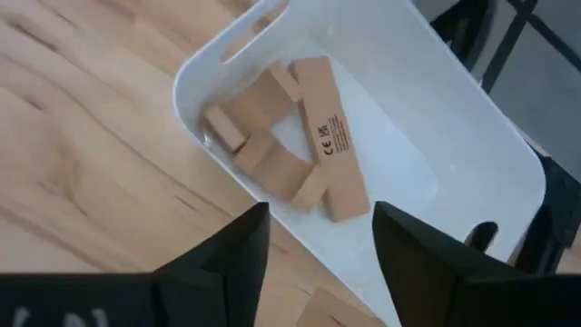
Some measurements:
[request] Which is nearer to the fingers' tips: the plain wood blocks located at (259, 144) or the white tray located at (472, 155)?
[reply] the plain wood blocks
